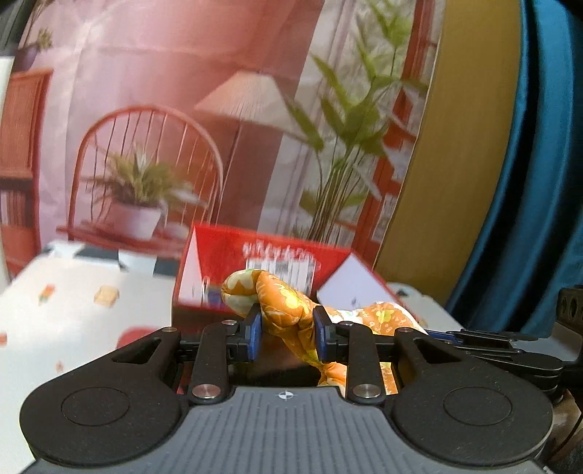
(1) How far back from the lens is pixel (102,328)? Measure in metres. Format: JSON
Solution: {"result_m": 0.318}
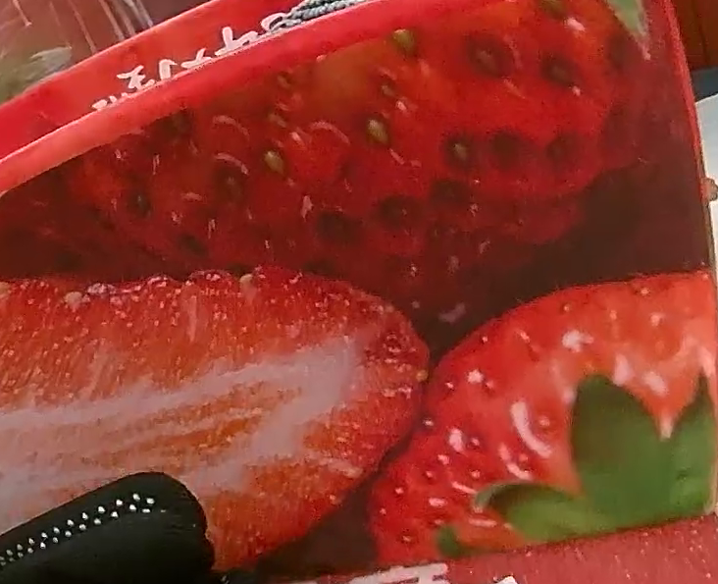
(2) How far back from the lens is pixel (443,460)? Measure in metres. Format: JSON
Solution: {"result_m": 0.155}
